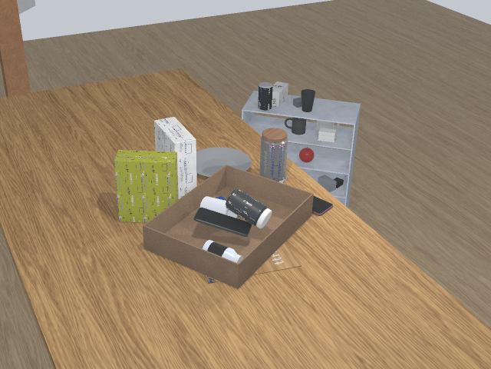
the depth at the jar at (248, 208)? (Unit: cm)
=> 181 cm
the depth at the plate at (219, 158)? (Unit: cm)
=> 225 cm
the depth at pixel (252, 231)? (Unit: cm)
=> 189 cm
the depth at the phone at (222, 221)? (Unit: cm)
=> 183 cm
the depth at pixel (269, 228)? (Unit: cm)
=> 190 cm
